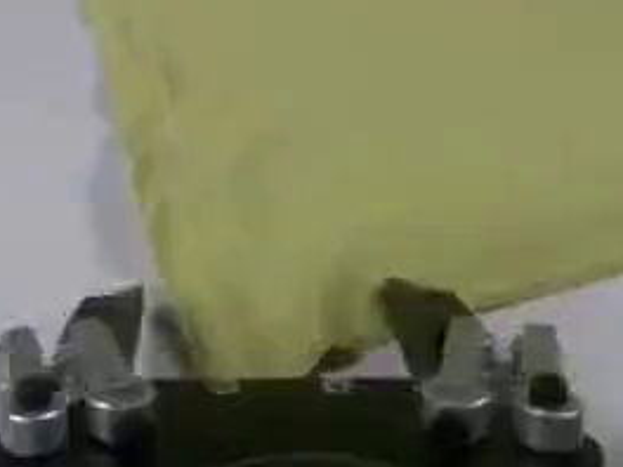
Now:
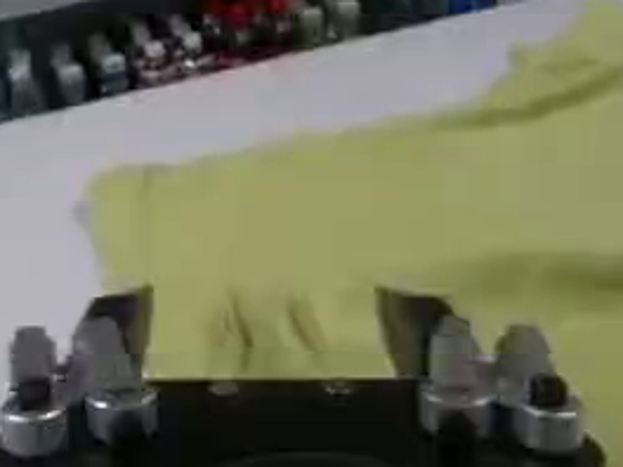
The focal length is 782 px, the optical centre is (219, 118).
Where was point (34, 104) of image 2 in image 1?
out of view
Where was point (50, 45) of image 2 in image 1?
out of view
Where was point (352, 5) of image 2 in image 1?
out of view
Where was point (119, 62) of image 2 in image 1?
out of view
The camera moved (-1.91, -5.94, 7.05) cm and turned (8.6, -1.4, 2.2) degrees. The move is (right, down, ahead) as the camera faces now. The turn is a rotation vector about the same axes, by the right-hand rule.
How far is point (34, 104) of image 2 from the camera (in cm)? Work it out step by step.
Same point in image 1: out of view, so can't triangulate
Depth by eye ≈ 128.3 cm
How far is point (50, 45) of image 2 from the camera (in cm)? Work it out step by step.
Same point in image 1: out of view, so can't triangulate
Depth by eye ≈ 139.9 cm
